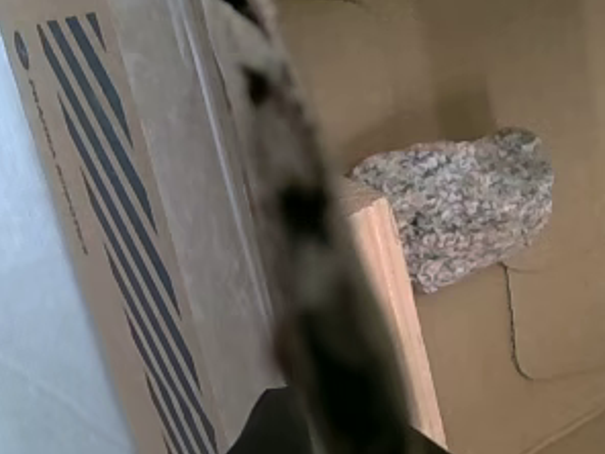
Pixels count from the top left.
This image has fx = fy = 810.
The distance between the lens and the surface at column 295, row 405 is 9.6 centimeters.
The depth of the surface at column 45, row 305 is 22.5 centimeters.
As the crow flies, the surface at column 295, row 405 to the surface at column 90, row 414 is 14.7 centimeters.
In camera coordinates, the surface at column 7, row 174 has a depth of 22.5 centimeters.
